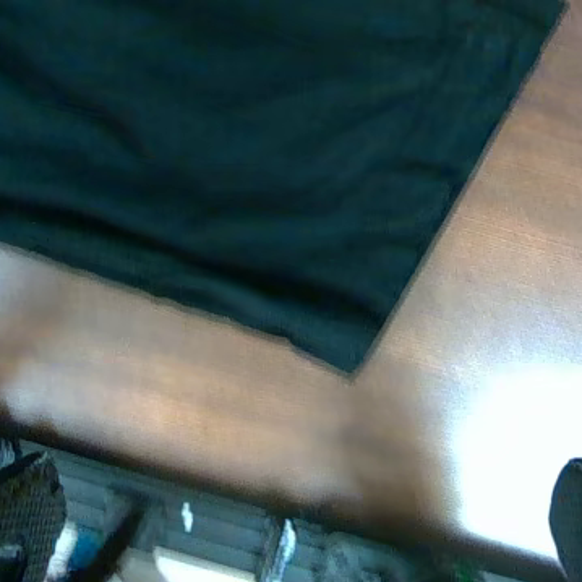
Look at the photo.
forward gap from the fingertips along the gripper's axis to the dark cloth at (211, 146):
31.3 cm
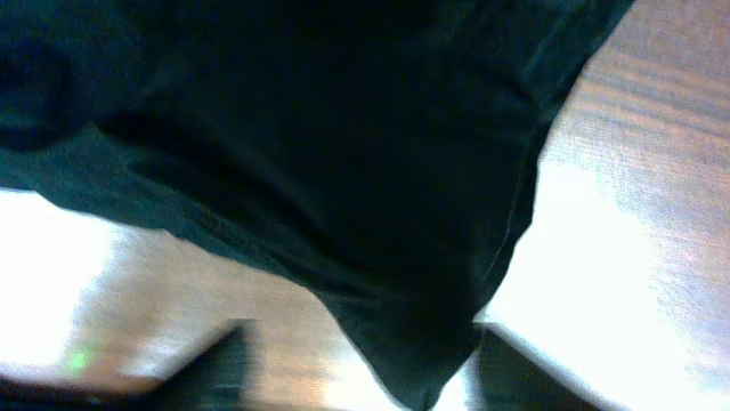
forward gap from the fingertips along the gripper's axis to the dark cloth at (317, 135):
14.0 cm
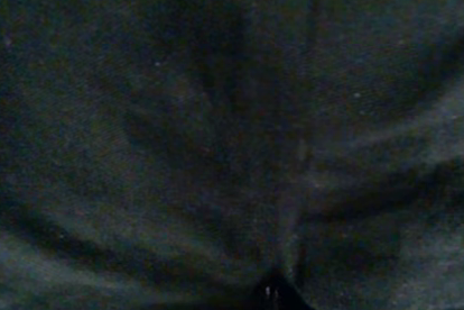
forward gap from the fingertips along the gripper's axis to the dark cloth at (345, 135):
1.7 cm
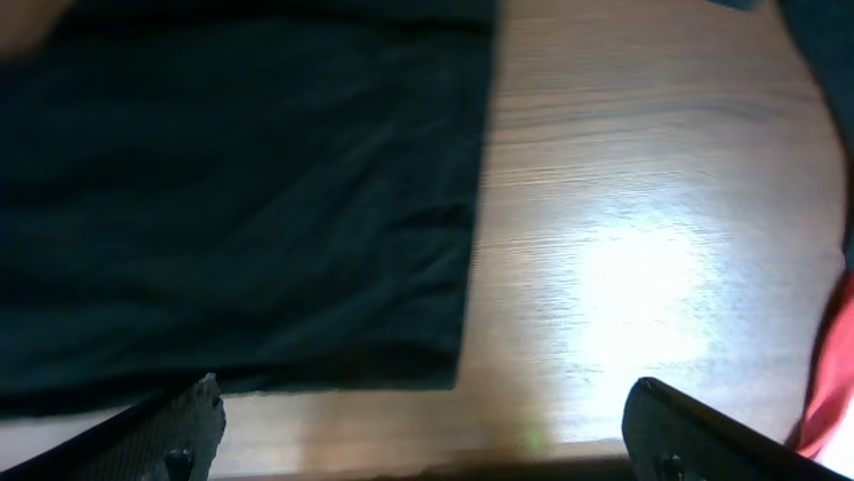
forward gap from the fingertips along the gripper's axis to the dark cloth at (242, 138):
20.5 cm
